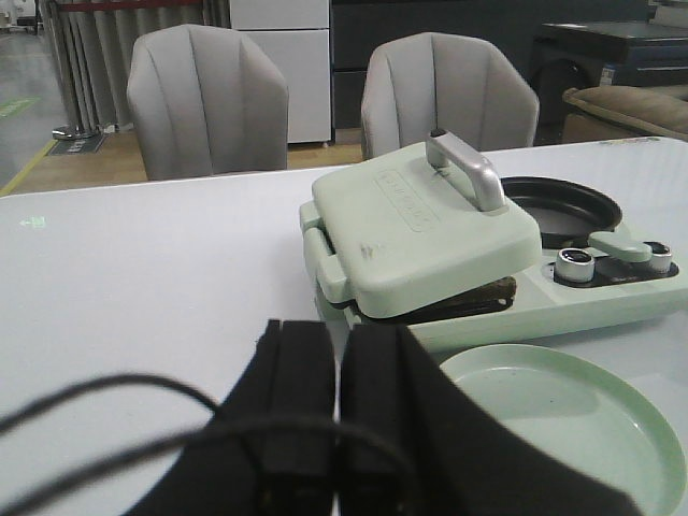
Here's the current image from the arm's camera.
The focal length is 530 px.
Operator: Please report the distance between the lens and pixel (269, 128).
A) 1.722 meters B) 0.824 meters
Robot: A)
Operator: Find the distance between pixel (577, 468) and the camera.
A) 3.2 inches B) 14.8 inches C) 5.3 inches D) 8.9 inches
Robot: B)
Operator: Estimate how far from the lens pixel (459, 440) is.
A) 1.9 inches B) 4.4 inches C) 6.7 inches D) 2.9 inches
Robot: D)
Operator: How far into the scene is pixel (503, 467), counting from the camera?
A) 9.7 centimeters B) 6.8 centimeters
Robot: B)
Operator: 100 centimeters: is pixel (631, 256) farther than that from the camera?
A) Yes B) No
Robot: B)
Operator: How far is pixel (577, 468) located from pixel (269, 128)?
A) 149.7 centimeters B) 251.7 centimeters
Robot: A)
